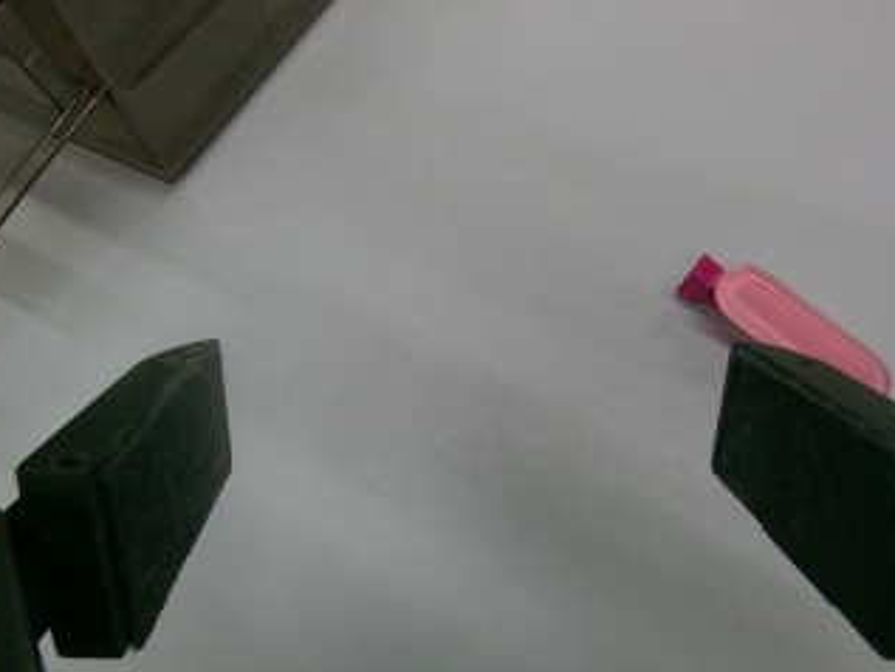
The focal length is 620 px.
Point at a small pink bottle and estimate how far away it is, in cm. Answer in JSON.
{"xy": [791, 323], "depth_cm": 15.1}
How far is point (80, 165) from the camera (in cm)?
20.2
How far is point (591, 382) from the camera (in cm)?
15.5
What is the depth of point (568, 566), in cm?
13.7
